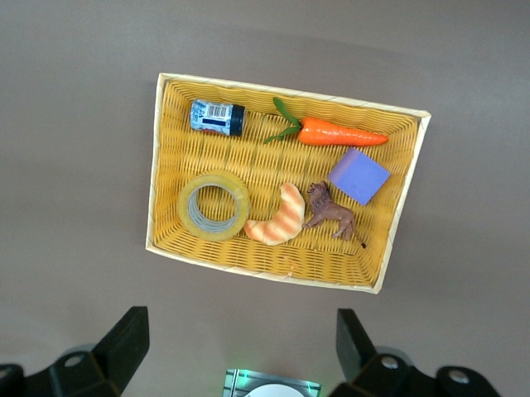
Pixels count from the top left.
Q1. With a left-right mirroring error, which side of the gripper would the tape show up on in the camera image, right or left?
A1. right

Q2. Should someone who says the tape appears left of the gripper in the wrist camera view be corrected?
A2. no

